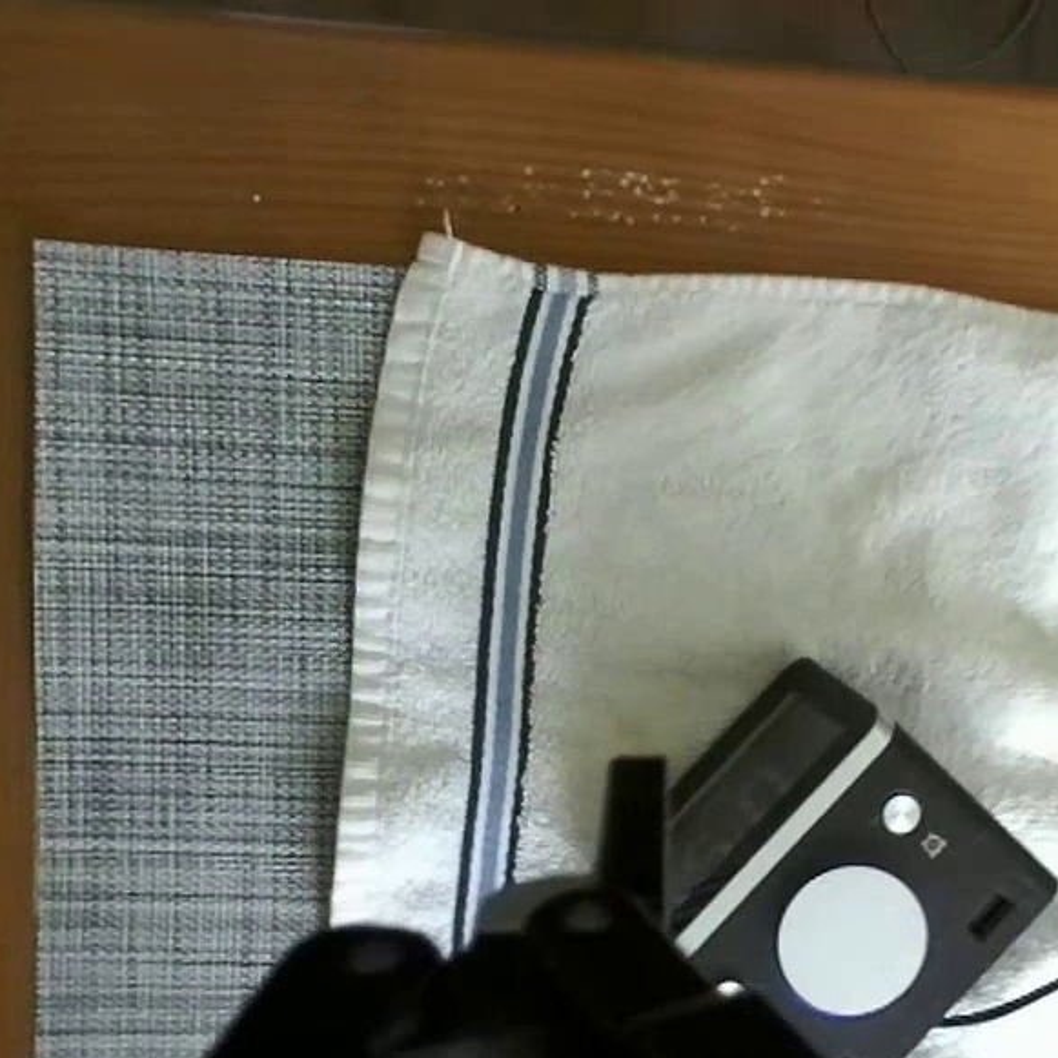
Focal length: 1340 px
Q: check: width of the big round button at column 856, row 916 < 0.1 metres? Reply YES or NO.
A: YES
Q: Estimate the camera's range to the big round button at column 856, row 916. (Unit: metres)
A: about 0.350 metres
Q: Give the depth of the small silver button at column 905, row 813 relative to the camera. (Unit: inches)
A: about 13.7 inches
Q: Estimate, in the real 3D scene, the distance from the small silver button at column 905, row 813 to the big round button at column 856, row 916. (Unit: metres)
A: about 0.030 metres
